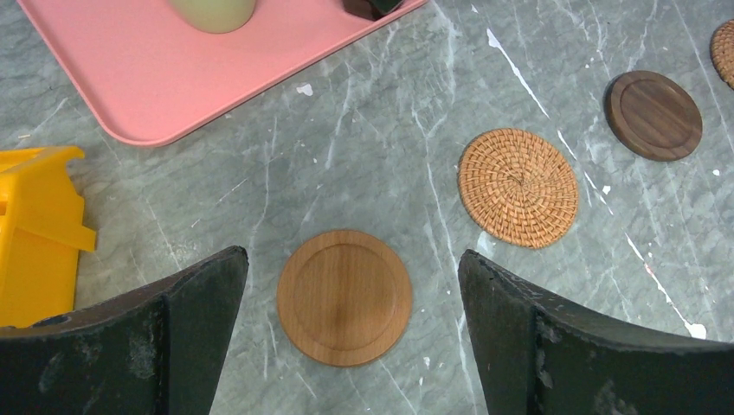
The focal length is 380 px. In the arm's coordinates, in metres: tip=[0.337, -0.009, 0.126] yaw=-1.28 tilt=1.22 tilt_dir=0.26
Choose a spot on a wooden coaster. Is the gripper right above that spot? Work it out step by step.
Wooden coaster: pixel (344, 291)
Spot straight below the gripper: (340, 288)
Gap right in the picture ≈ 0.004 m
Gap up in the picture ≈ -0.002 m
Picture right, in the arm's axes = (cos(yaw), sin(yaw)) = (cos(-1.28), sin(-1.28)) = (0.287, -0.958)
Picture up, in the arm's axes = (-sin(yaw), cos(yaw)) = (0.958, 0.287)
Move = gap right × picture right + gap up × picture up = 0.004 × (0.287, -0.958) + (-0.002) × (0.958, 0.287) = (-0.001, -0.004) m
Goal = tip + move = (0.337, -0.009) + (-0.001, -0.004) = (0.336, -0.013) m
Length of the move = √((-0.001)² + (-0.004)²) = 0.004 m
Lined up (within 0.02 m)? 0.004 < 0.02, so yes
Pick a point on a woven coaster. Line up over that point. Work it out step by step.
Woven coaster: pixel (518, 188)
Spot straight below the gripper: (340, 288)
Gap right in the picture ≈ 0.136 m
Gap up in the picture ≈ 0.080 m
Picture right, in the arm's axes = (cos(yaw), sin(yaw)) = (cos(-1.28), sin(-1.28)) = (0.287, -0.958)
Picture up, in the arm's axes = (-sin(yaw), cos(yaw)) = (0.958, 0.287)
Move = gap right × picture right + gap up × picture up = 0.136 × (0.287, -0.958) + 0.080 × (0.958, 0.287) = (0.116, -0.107) m
Goal = tip + move = (0.337, -0.009) + (0.116, -0.107) = (0.453, -0.116) m
Length of the move = √(0.116² + (-0.107)²) = 0.158 m
Already lined up (within 0.02 m)? 0.158 ≥ 0.02, so no
